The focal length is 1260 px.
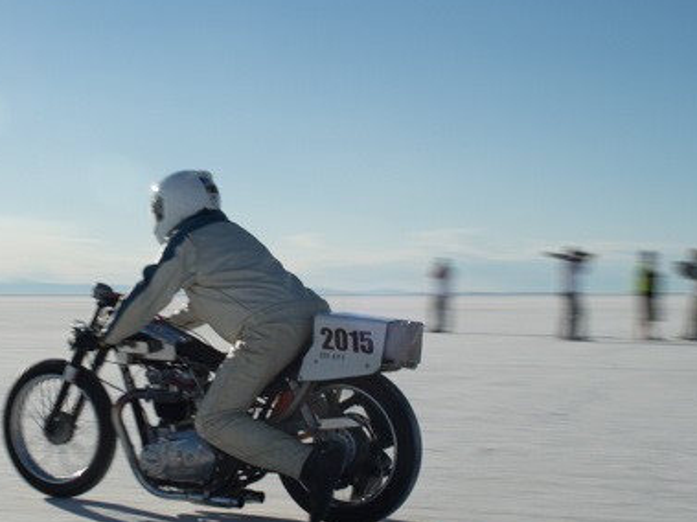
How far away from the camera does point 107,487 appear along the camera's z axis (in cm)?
714

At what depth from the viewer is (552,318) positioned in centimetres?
4063

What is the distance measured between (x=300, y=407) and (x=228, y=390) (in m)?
0.38

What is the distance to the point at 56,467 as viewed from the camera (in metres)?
6.94

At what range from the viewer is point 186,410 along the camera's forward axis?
654 centimetres

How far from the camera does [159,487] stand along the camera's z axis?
639 cm

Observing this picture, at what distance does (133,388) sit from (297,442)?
1.12 metres

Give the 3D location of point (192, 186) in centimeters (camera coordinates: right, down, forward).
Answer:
(-80, -38, 639)

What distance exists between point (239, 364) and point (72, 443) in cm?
139

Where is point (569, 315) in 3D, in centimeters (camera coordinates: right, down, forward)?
(444, 110, 2607)

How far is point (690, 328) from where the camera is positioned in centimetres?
2759

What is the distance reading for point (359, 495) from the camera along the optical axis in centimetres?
626

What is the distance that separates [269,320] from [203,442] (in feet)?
2.38

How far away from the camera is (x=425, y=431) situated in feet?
32.6

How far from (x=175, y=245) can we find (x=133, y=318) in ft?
1.46

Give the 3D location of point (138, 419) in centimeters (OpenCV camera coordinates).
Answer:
(-112, 85, 666)

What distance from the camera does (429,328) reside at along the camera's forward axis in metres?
32.4

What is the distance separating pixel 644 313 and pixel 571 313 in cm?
175
